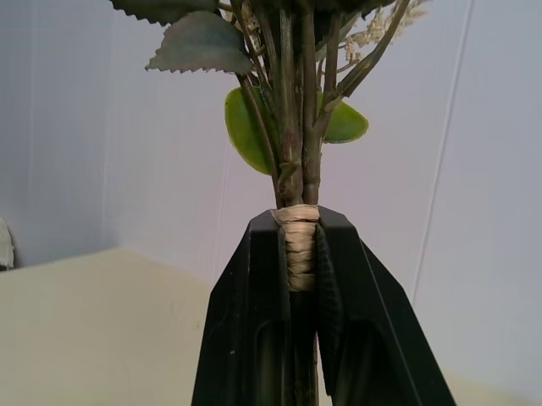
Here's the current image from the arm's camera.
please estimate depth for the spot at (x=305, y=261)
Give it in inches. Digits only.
3
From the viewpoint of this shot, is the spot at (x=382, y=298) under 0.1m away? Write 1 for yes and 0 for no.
1
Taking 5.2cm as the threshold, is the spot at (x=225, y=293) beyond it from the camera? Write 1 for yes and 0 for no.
1
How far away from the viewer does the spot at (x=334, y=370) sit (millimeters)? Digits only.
65
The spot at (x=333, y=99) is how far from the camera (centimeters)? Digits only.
10
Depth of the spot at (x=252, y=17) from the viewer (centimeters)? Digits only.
9
